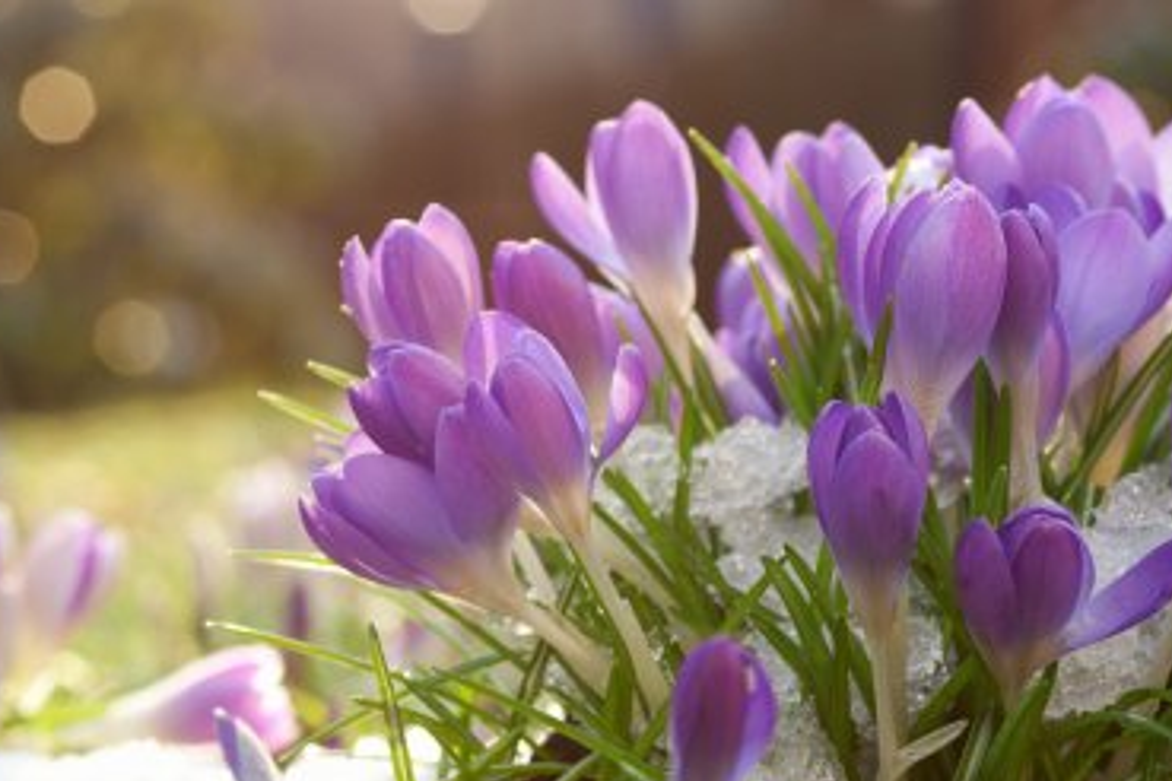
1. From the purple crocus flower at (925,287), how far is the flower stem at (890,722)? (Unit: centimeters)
Around 6.9 centimeters.
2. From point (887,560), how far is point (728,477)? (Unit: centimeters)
Around 10.1 centimeters.
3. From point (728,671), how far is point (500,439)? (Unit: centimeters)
Around 6.6 centimeters.
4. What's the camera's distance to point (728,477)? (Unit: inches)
Around 22.8 inches.
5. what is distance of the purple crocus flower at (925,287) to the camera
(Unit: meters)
Around 0.497 meters.
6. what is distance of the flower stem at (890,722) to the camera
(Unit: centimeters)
Around 50.4 centimeters.
